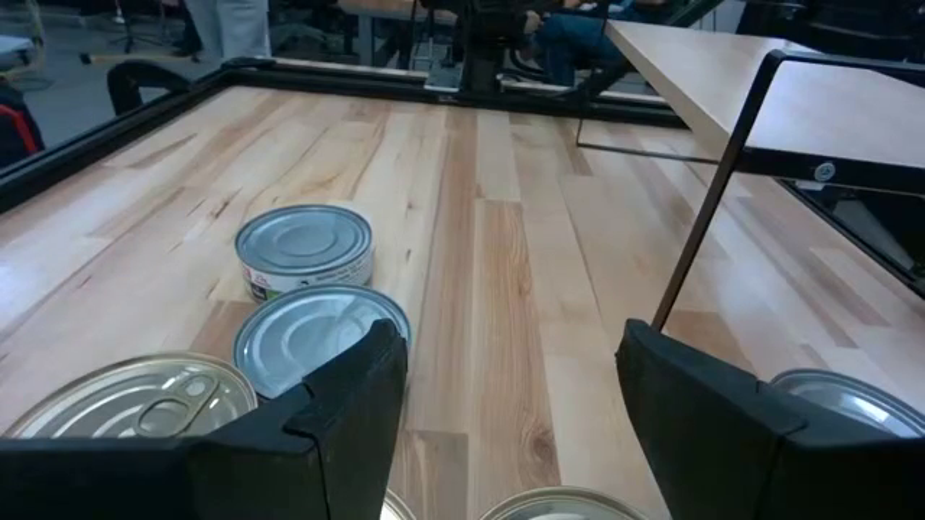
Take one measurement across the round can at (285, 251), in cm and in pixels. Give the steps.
Real size ≈ 10.2 cm
Edges: (240, 259), (370, 238)
Size in the image = √((370 − 240)² + (259 − 238)²) = 132 px
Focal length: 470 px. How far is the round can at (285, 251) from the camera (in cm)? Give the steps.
Depth = focal length × real size ÷ size in the image = 470 × 10.2 ÷ 132 = 36.3 cm
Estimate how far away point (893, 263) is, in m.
0.54
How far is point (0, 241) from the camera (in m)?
0.42
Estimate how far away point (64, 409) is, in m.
0.20
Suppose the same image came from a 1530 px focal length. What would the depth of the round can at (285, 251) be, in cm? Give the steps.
Depth = focal length × real size ÷ size in the image = 1530 × 10.2 ÷ 132 = 118.2 cm
